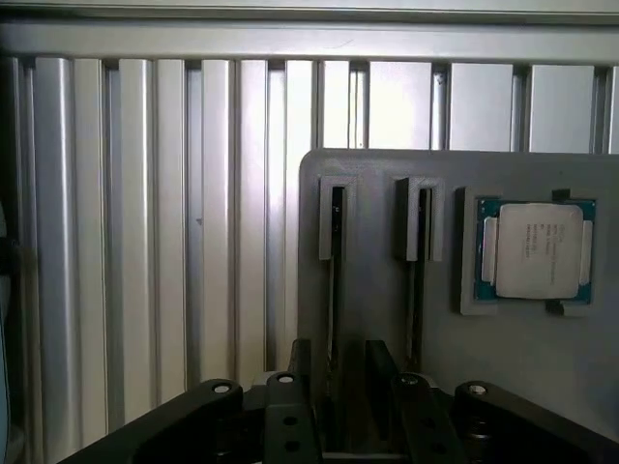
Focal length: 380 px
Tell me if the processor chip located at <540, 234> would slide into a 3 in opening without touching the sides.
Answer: Yes.
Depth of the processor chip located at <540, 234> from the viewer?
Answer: ~6.5 in.
